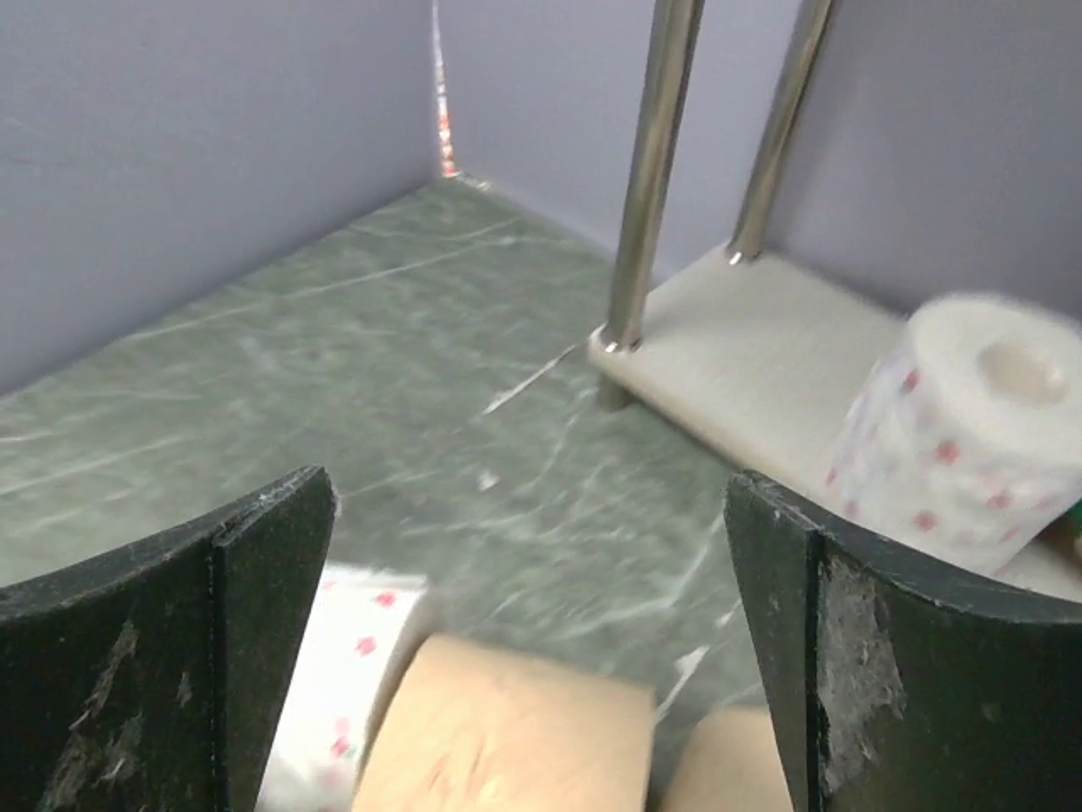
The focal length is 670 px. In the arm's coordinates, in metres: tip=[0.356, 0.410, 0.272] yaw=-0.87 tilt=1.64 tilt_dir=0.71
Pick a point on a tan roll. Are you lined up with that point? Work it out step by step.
Tan roll: at (491, 728)
Where the gripper would land if it went straight down: (525, 719)
Gap right in the picture ≈ -0.014 m
Gap up in the picture ≈ -0.004 m
Picture right, in the arm's axes = (cos(yaw), sin(yaw)) = (cos(-0.87), sin(-0.87)) = (0.645, -0.764)
Picture up, in the arm's axes = (-sin(yaw), cos(yaw)) = (0.764, 0.645)
Move = gap right × picture right + gap up × picture up = -0.014 × (0.645, -0.764) + (-0.004) × (0.764, 0.645) = (-0.012, 0.008) m
Target = tip + move = (0.356, 0.410) + (-0.012, 0.008) = (0.344, 0.418) m
Length of the move = √((-0.012)² + 0.008²) = 0.014 m
Lined up (within 0.02 m)? 0.014 < 0.02, so yes
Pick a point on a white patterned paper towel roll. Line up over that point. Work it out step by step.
White patterned paper towel roll: at (956, 464)
Where the gripper would land if it went straight down: (525, 719)
Gap right in the picture ≈ 0.189 m
Gap up in the picture ≈ 0.094 m
Picture right, in the arm's axes = (cos(yaw), sin(yaw)) = (cos(-0.87), sin(-0.87)) = (0.645, -0.764)
Picture up, in the arm's axes = (-sin(yaw), cos(yaw)) = (0.764, 0.645)
Move = gap right × picture right + gap up × picture up = 0.189 × (0.645, -0.764) + 0.094 × (0.764, 0.645) = (0.194, -0.084) m
Target = tip + move = (0.356, 0.410) + (0.194, -0.084) = (0.550, 0.326) m
Length of the move = √(0.194² + (-0.084)²) = 0.211 m
Lined up to begin with (within 0.02 m)? 0.211 ≥ 0.02, so no
